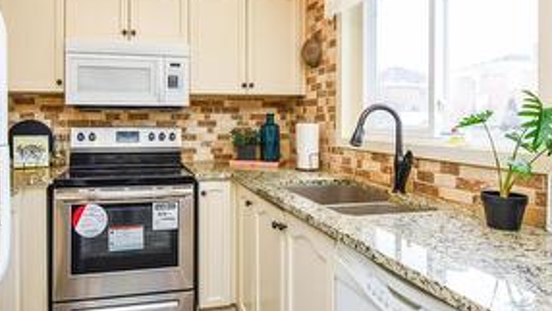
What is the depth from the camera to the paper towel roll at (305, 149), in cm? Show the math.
Edge pixels: (307, 122), (307, 170)
Actual span across the line of sight ~ 30.2 cm
Span in the image = 170 - 122 = 48 px
Focal length ~ 410 px
Depth = focal length * actual span / span in the image = 410 * 30.2 / 48 = 258.0 cm
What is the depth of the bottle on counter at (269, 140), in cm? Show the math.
Edge pixels: (269, 112), (270, 161)
Actual span across the line of sight ~ 34.7 cm
Span in the image = sqrt((270 - 269)**2 + (161 - 112)**2) = 49 px
Depth = focal length * actual span / span in the image = 410 * 34.7 / 49 = 290.3 cm
